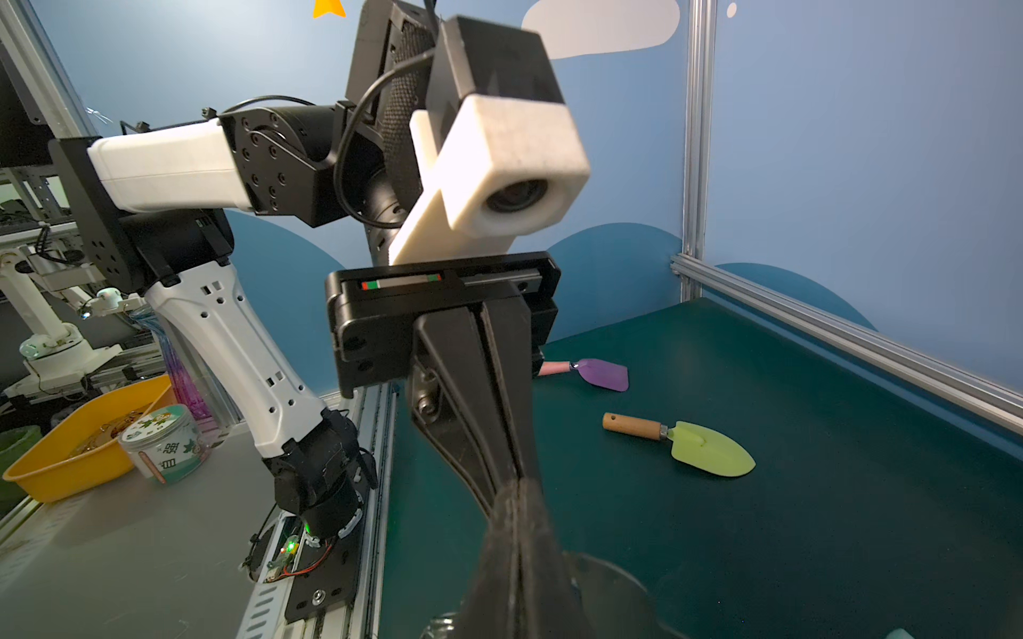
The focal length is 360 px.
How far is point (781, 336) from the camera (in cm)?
66.3
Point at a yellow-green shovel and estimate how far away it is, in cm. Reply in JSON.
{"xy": [705, 449], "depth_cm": 46.5}
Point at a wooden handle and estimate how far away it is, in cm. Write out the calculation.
Location: (616, 422)
Opposite edges: (603, 420), (660, 431)
Size in the image = √((660 - 603)² + (431 - 420)²) = 58 px
Actual size ≈ 7.8 cm
Depth = focal length · actual size / size in the image = 360 · 7.8 / 58 = 48.4 cm
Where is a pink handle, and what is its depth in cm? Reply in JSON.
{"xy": [555, 367], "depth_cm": 66.0}
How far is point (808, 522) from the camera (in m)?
0.381
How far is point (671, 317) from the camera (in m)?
0.790
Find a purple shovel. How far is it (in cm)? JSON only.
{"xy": [609, 376], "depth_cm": 62.8}
